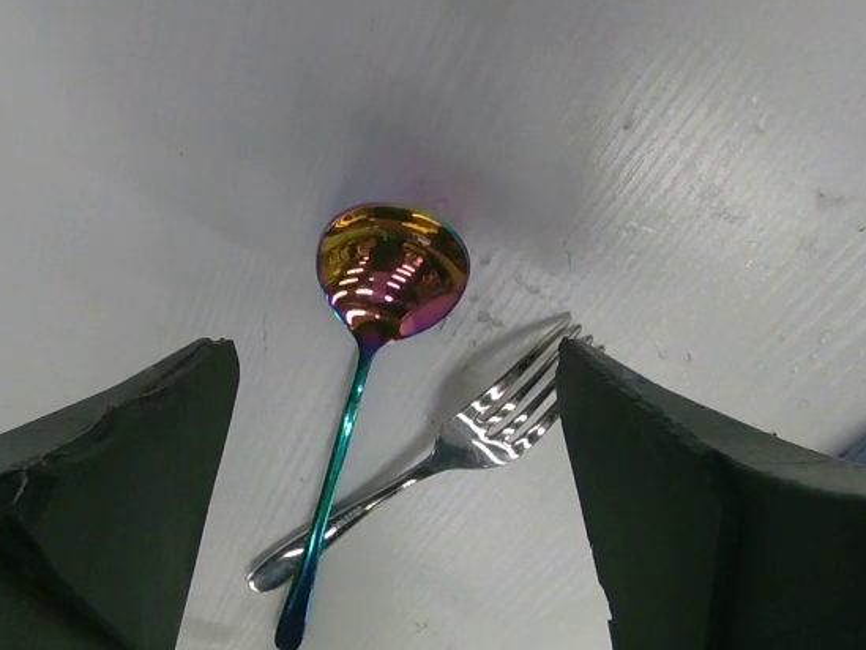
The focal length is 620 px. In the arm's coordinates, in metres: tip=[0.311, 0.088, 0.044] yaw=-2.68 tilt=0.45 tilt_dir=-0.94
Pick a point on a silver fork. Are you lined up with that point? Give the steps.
Silver fork: at (494, 429)
Going straight down, the gripper lands at: (396, 331)
Error right in the image ≈ 0.028 m
Error up in the image ≈ -0.041 m
Image right, in the arm's axes = (cos(yaw), sin(yaw)) = (cos(-2.68), sin(-2.68)) = (-0.895, -0.445)
Image up, in the arm's axes = (-sin(yaw), cos(yaw)) = (0.445, -0.895)
Move = error right × image right + error up × image up = 0.028 × (-0.895, -0.445) + (-0.041) × (0.445, -0.895) = (-0.043, 0.024) m
Goal = tip + move = (0.311, 0.088) + (-0.043, 0.024) = (0.268, 0.112) m
Length of the move = √((-0.043)² + 0.024²) = 0.049 m
Lined up (within 0.02 m)? 0.049 ≥ 0.02, so no
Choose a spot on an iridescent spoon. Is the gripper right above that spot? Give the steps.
Iridescent spoon: at (388, 268)
Going straight down, the gripper lands at: (396, 331)
Error right in the image ≈ -0.001 m
Error up in the image ≈ 0.021 m
Image right, in the arm's axes = (cos(yaw), sin(yaw)) = (cos(-2.68), sin(-2.68)) = (-0.895, -0.445)
Image up, in the arm's axes = (-sin(yaw), cos(yaw)) = (0.445, -0.895)
Move = error right × image right + error up × image up = -0.001 × (-0.895, -0.445) + 0.021 × (0.445, -0.895) = (0.010, -0.018) m
Goal = tip + move = (0.311, 0.088) + (0.010, -0.018) = (0.321, 0.070) m
Length of the move = √(0.010² + (-0.018)²) = 0.021 m
Lined up (within 0.02 m)? 0.021 ≥ 0.02, so no
